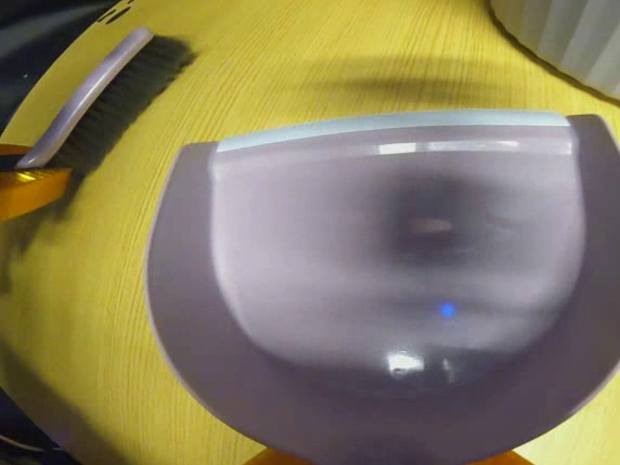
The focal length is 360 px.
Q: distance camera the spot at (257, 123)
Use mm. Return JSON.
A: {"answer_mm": 197}
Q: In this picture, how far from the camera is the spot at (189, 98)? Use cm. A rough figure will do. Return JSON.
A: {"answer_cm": 23}
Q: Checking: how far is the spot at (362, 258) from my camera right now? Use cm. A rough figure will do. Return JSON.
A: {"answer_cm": 14}
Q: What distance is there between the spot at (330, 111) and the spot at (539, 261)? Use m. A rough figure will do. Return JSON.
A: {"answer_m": 0.14}
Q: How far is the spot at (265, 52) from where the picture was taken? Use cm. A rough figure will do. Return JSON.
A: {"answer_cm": 22}
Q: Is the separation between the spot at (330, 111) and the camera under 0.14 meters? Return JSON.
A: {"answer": false}
